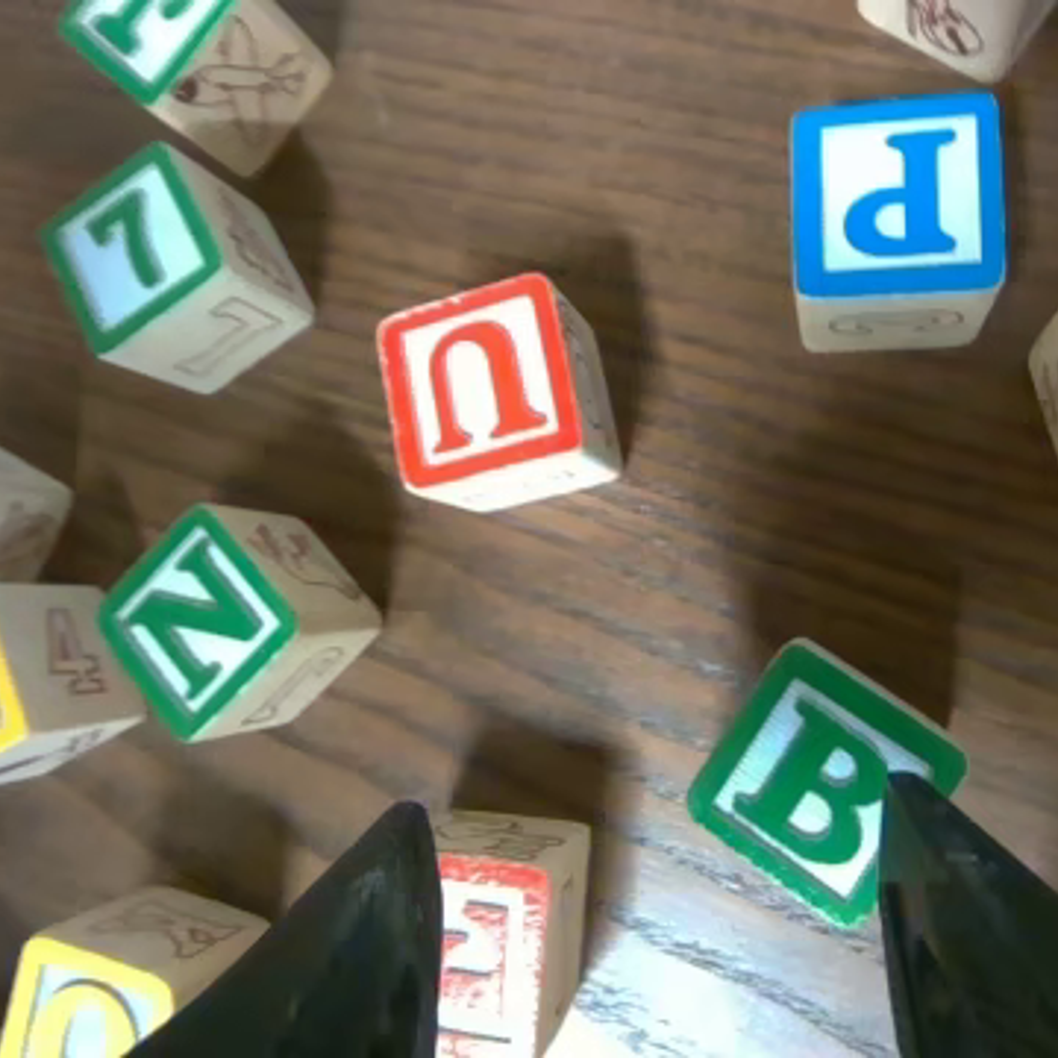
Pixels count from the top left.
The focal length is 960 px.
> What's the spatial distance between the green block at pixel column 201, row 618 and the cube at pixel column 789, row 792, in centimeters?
About 9.8 centimeters.
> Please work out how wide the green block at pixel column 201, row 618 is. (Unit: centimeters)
About 2.8 centimeters.
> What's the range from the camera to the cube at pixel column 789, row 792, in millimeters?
About 134 millimeters.
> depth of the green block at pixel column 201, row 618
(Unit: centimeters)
About 15.7 centimeters.
